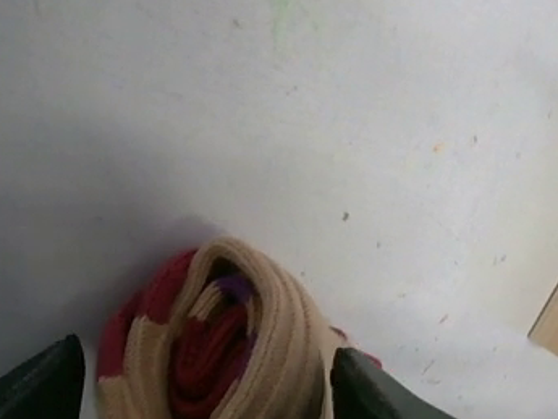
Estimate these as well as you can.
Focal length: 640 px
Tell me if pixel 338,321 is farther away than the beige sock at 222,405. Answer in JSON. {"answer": true}
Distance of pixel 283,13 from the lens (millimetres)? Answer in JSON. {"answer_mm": 158}
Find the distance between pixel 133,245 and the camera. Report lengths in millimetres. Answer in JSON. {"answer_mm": 155}
